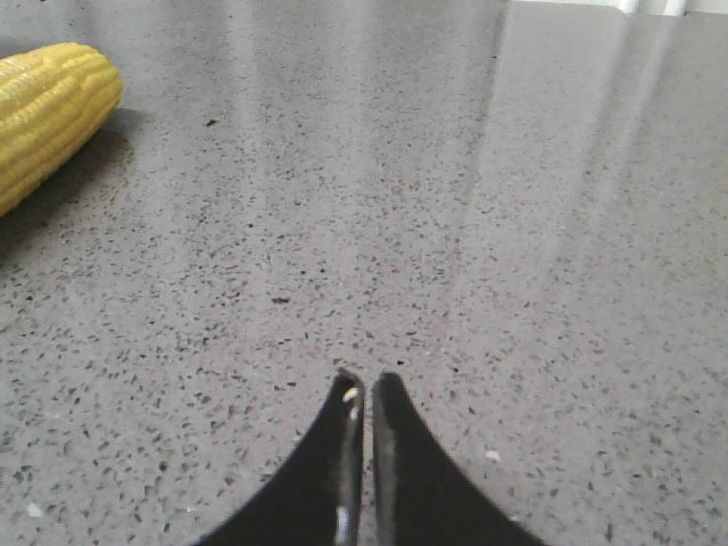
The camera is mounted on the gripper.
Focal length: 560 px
Should the TCP slide left or right to align with the corn?
left
Vertical offset of the corn w.r.t. gripper axis, end-effector frame. (in centimetres)
up: 5.5 centimeters
how far ahead of the gripper tips is the corn along its axis
(in centimetres)
approx. 16.0 centimeters
